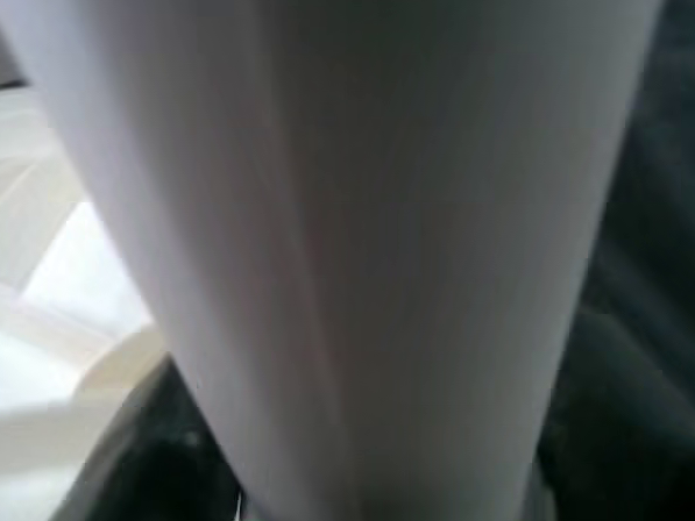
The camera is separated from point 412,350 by 2.1 inches.
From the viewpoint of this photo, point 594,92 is 1.8 inches away.
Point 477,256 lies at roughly 1.9 inches from the camera.
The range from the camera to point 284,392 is 2.3 inches.
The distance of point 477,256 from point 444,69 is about 0.7 inches.
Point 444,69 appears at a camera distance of 1.6 inches.
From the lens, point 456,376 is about 2.2 inches away.
